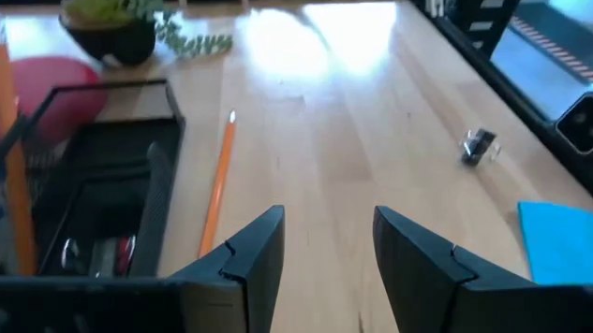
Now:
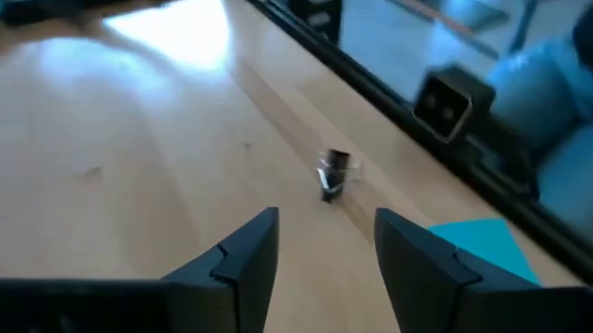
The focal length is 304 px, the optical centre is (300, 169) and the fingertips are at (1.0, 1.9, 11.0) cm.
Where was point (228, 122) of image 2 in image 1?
[396, 95]
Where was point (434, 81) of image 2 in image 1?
[589, 101]
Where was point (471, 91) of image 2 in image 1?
out of view
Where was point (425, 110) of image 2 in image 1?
[570, 126]
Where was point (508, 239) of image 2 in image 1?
out of view
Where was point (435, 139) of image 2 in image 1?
[572, 152]
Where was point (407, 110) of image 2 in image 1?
[551, 124]
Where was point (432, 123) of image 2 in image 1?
[572, 139]
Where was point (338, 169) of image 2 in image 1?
[485, 142]
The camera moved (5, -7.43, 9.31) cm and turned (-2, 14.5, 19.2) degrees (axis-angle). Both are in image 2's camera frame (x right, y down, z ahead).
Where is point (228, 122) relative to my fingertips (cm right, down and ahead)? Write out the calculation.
In image 1: (396, 95)
Lens distortion: small
Corrected for the turn = (396, 95) rotated by (2, -14.5, -19.2) degrees = (288, 72)
Disparity in x = 288 - 228 = 60 px
Pixels from centre = 288 - 300 = -12 px
Depth = (focal length * move right - pixels from centre * move ahead) / disparity = (304 * 5 - (-12) * 9.31) / 60 = (1520 - (-111.72)) / 60 = 1631.72 / 60 = 27.2 cm
Right of the camera = (x - centre x) * depth / focal length = (228 - 300) * 27.2 / 304 = -6.4 cm
Down from the camera = (y - centre y) * depth / focal length = (122 - 169) * 27.2 / 304 = -4.2 cm
Offset = (right, down, depth) - fingertips = (-6.4, -4.2, 27.2) - (1.0, 1.9, 11.0) = (-7.4, -6.1, 16.2) cm
Would the fingertips close on that exact spot? no
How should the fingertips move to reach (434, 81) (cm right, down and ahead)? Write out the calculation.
In image 1: (589, 101)
Lens distortion: small
Corrected for the turn = (589, 101) rotated by (2, -14.5, -19.2) degrees = (440, 36)
Disparity in y = 36 - 81 = -45 px
Pixels from centre = 36 - 169 = -133 px
Depth = (focal length * move down - pixels from centre * move ahead) / disparity = (304 * (-7.43) - (-133) * 9.31) / (-45) = (-2258.72 - (-1238.23)) / (-45) = -1020.49 / (-45) = 22.7 cm
Right of the camera = (x - centre x) * depth / focal length = (434 - 300) * 22.7 / 304 = 10.0 cm
Down from the camera = (y - centre y) * depth / focal length = (81 - 169) * 22.7 / 304 = -6.6 cm
Offset = (right, down, depth) - fingertips = (10.0, -6.6, 22.7) - (1.0, 1.9, 11.0) = (9.0, -8.5, 11.7) cm
Would the fingertips close on that exact spot? no
